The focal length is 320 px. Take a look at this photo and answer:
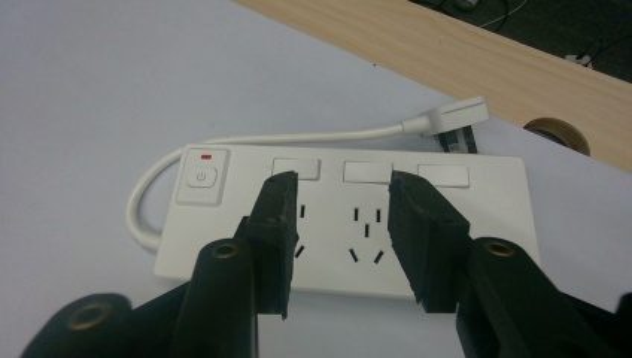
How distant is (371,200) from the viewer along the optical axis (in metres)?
0.19

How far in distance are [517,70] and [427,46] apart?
0.254 ft

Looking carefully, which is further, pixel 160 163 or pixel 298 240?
pixel 160 163

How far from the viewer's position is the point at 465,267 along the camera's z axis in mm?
73

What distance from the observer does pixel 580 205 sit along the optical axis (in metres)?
0.20

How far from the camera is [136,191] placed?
0.728 feet

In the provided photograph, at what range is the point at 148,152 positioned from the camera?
24.0 cm

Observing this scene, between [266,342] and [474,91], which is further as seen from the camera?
[474,91]

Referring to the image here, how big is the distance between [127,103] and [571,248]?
32.9 centimetres

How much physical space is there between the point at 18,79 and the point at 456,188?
14.26 inches

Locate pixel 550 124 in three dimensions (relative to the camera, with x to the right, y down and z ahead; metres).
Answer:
(0.188, -0.044, 0.255)

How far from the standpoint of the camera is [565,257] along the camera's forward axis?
0.19 metres

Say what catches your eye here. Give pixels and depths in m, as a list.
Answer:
- plug (455,115): 0.196 m
- white power strip (351,224): 0.183 m

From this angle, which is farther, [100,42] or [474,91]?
[100,42]

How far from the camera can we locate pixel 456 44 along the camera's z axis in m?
0.28

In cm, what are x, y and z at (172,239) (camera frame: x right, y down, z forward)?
(-8.3, 3.5, 18.9)

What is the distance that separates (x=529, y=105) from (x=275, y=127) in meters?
0.20

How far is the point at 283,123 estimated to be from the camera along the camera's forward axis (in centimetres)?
24.1
